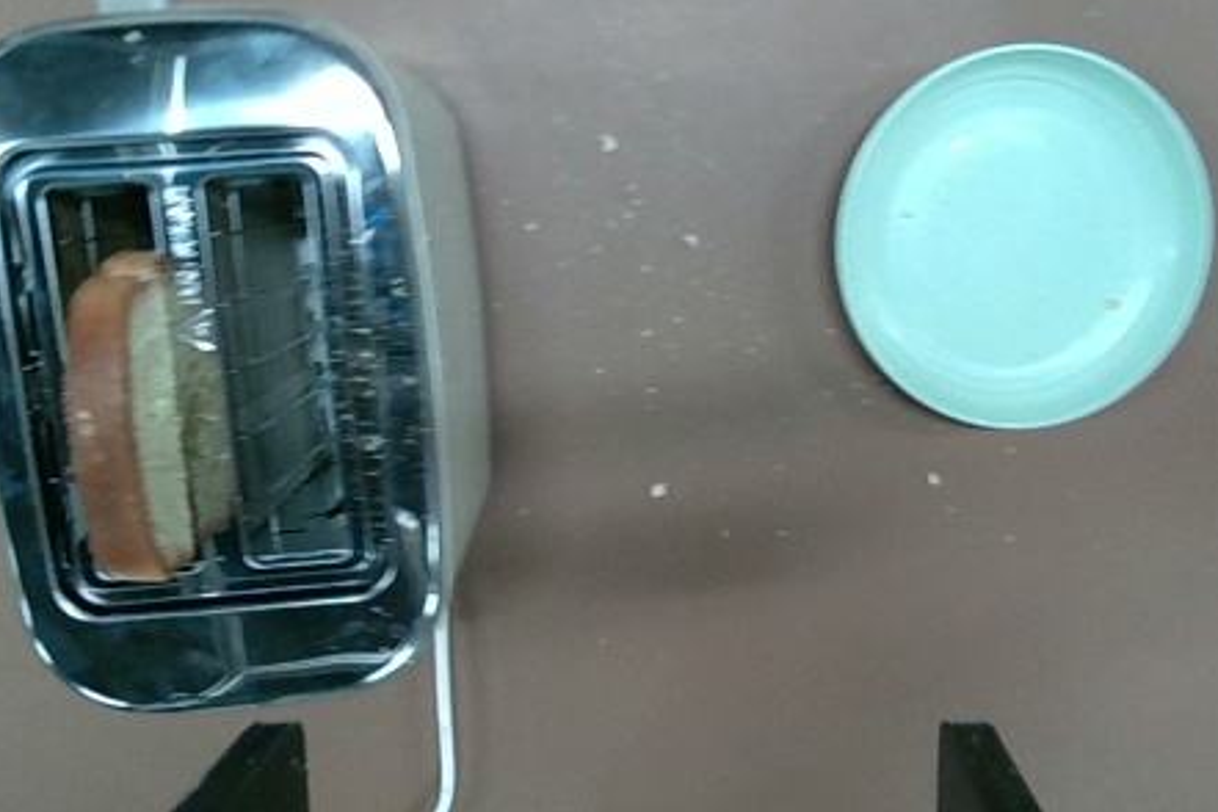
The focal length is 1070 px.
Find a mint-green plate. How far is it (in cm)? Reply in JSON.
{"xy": [1023, 233], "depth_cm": 56.8}
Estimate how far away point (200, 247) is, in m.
0.36
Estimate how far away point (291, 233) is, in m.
0.38
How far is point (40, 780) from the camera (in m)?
0.57
